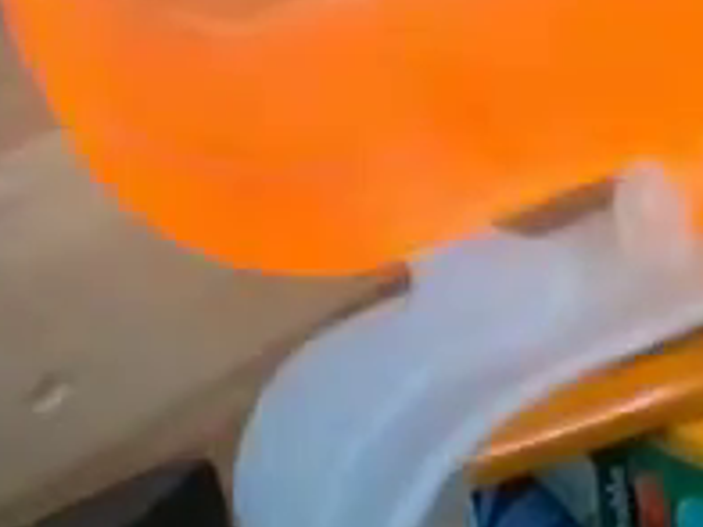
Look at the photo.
**Question:** What distance is the spot at column 5, row 299 from the camera at?
**Answer:** approximately 10.9 cm

**Question:** From this vantage point, how far off is the spot at column 84, row 69?
**Answer:** approximately 11.1 cm

**Question:** Give an estimate of the distance between the spot at column 84, row 69 and the spot at column 317, row 457.
**Answer:** approximately 4.1 cm

